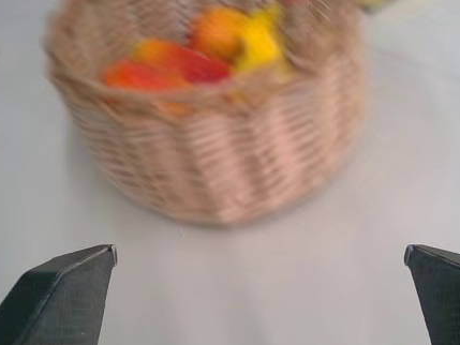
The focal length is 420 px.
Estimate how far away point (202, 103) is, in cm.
18.8
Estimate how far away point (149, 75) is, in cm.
29.5
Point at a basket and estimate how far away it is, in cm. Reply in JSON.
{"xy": [206, 106], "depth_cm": 18.9}
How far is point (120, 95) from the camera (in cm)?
19.5
